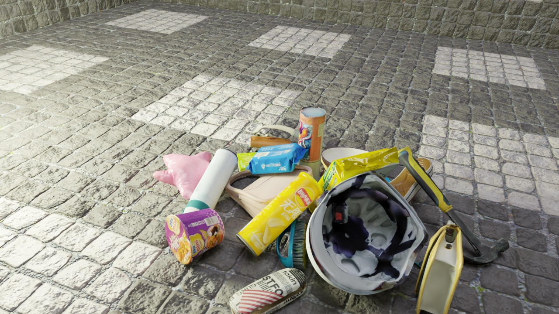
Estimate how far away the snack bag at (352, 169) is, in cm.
96.8
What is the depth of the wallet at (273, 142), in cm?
127.9
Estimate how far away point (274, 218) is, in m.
0.872
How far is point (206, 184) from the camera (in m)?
0.994
